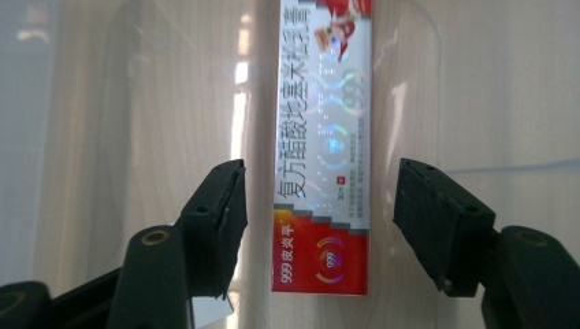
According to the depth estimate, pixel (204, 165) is 153 mm from the camera.
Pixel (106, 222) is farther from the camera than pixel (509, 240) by 89 mm.
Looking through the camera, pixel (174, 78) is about 156 mm away.
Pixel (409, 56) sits 153 mm from the camera.
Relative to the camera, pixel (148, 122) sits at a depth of 156 mm.
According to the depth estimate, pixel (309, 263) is 120 mm from the camera.
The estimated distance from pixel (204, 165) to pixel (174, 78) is 49 mm.
